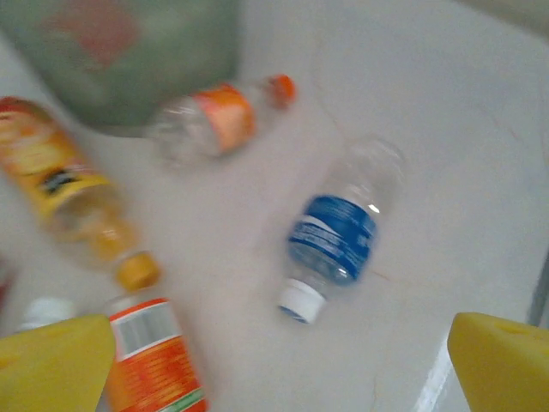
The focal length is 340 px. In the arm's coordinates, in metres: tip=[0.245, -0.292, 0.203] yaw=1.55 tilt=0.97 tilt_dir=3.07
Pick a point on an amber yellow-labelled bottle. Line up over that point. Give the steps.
Amber yellow-labelled bottle: at (69, 198)
Going straight down, the gripper lands at: (263, 373)
Offset right in the picture: about -0.143 m
Offset up in the picture: about 0.108 m
Picture right, in the arm's axes = (cos(yaw), sin(yaw)) = (cos(1.55), sin(1.55)) = (0.021, 1.000)
Picture up, in the arm's axes = (-sin(yaw), cos(yaw)) = (-1.000, 0.021)
Move = offset right * picture right + offset up * picture up = -0.143 * (0.021, 1.000) + 0.108 * (-1.000, 0.021) = (-0.111, -0.141) m
New position = tip + move = (0.245, -0.292) + (-0.111, -0.141) = (0.134, -0.433) m
Distance to move = sqrt((-0.111)^2 + (-0.141)^2) = 0.179 m
Already lined up (within 0.02 m)? 0.179 >= 0.02, so no
